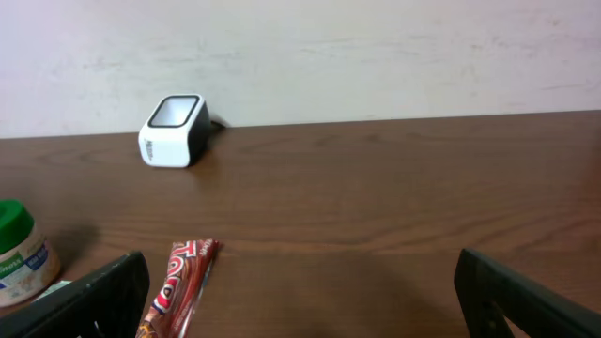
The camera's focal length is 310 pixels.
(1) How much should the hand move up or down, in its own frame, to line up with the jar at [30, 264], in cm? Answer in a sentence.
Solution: Go 13.0 centimetres down.
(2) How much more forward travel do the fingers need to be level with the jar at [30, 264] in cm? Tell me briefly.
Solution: Roughly 14.8 centimetres.
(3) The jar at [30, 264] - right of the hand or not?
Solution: no
